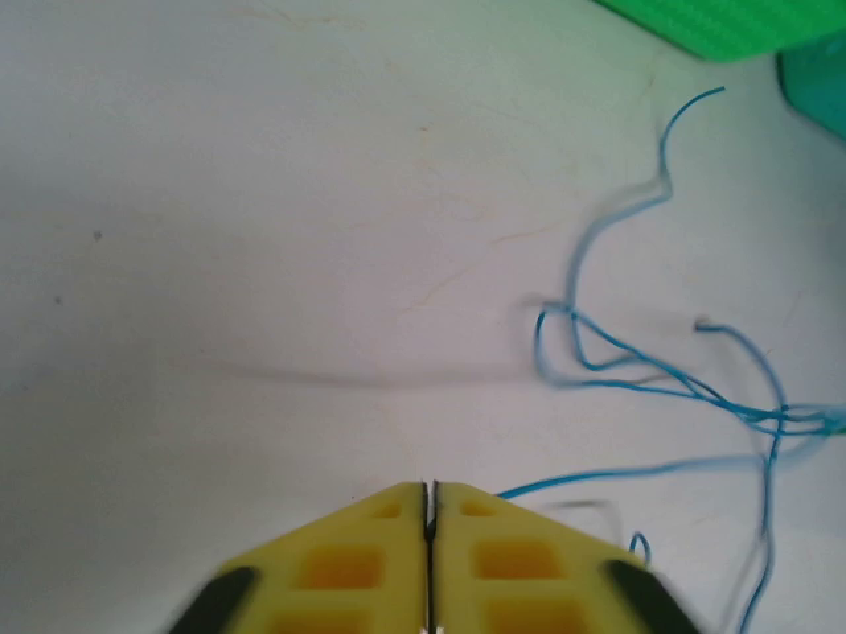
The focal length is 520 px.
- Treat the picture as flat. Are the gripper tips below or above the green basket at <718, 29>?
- below
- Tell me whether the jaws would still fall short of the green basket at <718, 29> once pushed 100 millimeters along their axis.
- yes
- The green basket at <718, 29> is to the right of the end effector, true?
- yes
